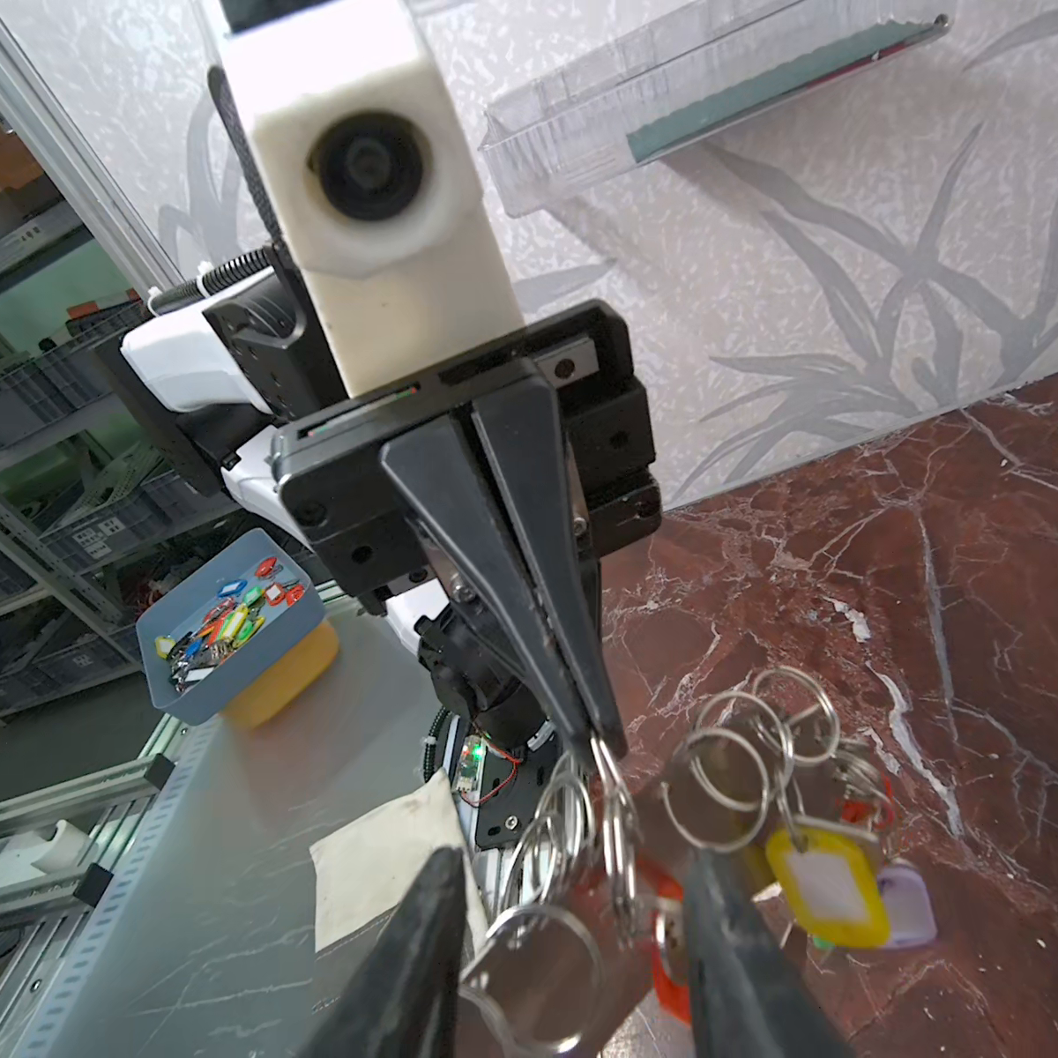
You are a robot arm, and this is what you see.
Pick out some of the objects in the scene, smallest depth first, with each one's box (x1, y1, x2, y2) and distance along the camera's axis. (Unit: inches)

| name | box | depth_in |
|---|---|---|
| yellow plastic container | [220, 619, 339, 730] | 26.6 |
| blue plastic bin | [136, 528, 326, 725] | 31.0 |

